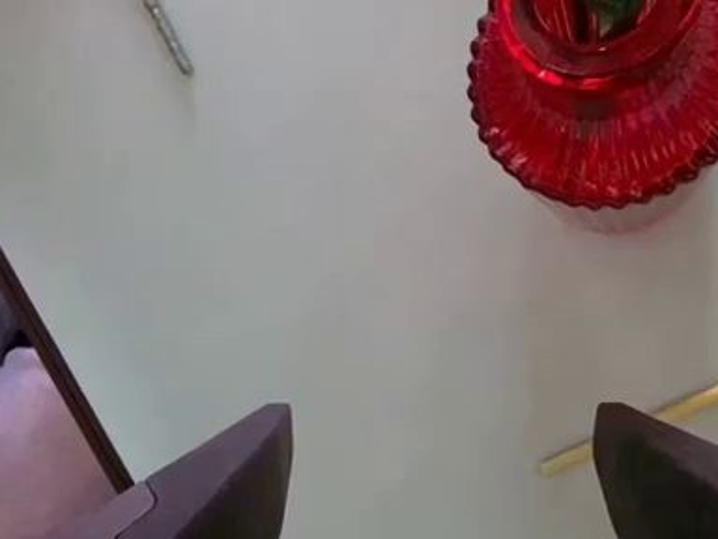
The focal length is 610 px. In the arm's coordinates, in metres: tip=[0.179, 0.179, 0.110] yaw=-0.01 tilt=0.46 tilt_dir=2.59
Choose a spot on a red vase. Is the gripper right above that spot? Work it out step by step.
Red vase: pixel (617, 94)
Going straight down, the gripper lands at: (561, 344)
Error right in the picture ≈ 0.024 m
Error up in the picture ≈ 0.057 m
Picture right, in the arm's axes = (cos(yaw), sin(yaw)) = (cos(-0.01), sin(-0.01)) = (1.000, -0.010)
Picture up, in the arm's axes = (-sin(yaw), cos(yaw)) = (0.010, 1.000)
Move = error right × picture right + error up × picture up = 0.024 × (1.000, -0.010) + 0.057 × (0.010, 1.000) = (0.025, 0.057) m
New position = tip + move = (0.179, 0.179) + (0.025, 0.057) = (0.204, 0.236) m
Distance to move = √(0.025² + 0.057²) = 0.062 m
Lined up (within 0.02 m)? 0.062 ≥ 0.02, so no
